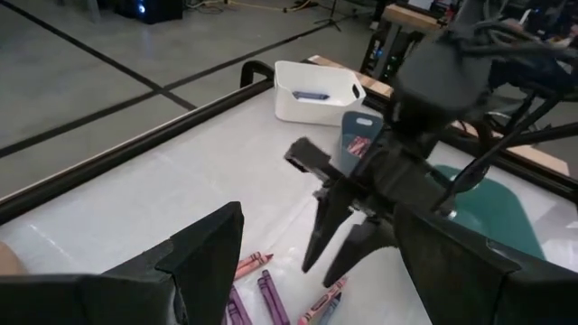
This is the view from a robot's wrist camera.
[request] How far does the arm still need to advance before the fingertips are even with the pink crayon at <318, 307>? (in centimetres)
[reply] About 17.9 centimetres
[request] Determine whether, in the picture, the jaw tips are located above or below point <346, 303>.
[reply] Above
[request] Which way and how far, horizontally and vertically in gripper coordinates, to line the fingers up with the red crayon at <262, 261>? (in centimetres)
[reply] 5.0 centimetres left and 19.8 centimetres down
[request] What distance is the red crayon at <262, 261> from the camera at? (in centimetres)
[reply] About 38.8 centimetres
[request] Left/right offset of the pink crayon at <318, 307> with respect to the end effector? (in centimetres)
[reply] 2.2 centimetres right
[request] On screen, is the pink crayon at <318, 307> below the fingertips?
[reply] Yes
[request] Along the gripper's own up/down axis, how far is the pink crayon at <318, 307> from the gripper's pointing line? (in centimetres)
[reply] 23.1 centimetres down
